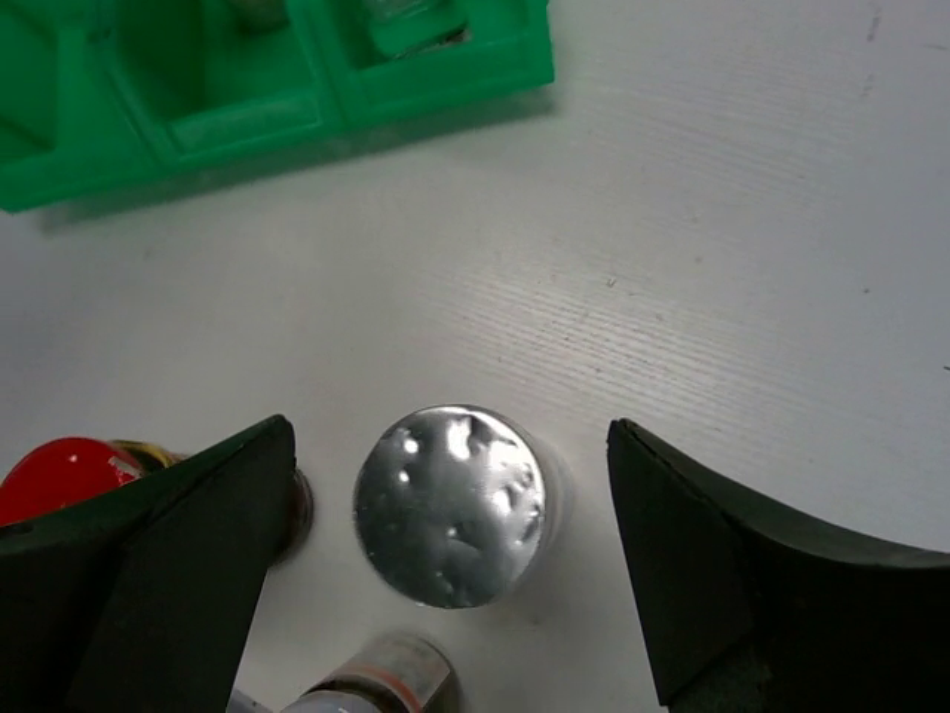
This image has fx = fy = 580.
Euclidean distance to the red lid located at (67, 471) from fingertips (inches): 6
